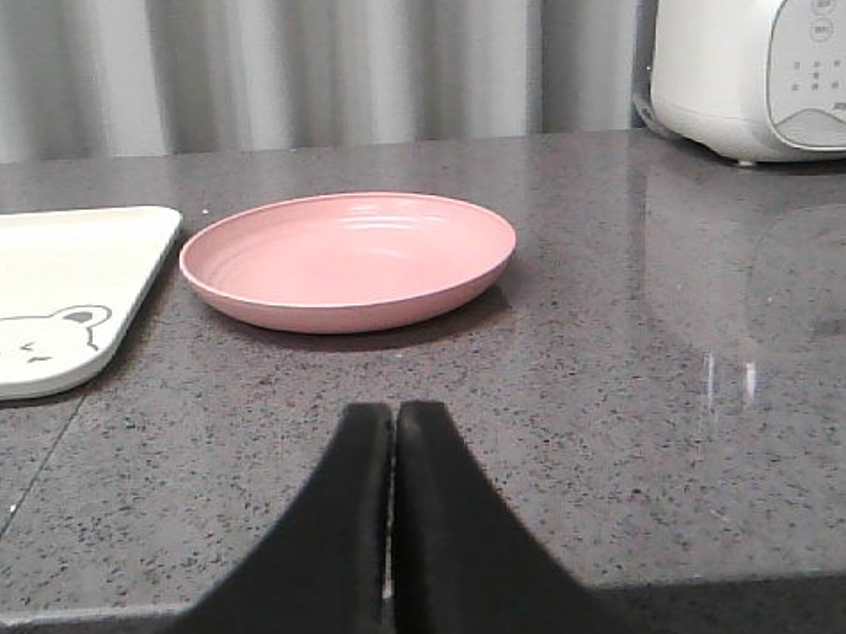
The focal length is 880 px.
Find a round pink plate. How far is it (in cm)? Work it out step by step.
Position in the image: (351, 261)
Edges: (182, 271), (508, 254)
Span in the image = √((508 − 182)² + (271 − 254)²) = 326 px
Physical span ≈ 18.3 cm
Depth = focal length × physical span ÷ span in the image = 880 × 18.3 ÷ 326 = 49.4 cm
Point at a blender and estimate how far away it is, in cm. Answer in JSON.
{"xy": [809, 13], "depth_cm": 64.2}
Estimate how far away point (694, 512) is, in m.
0.313
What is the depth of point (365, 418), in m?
0.111
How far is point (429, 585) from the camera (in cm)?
7.8
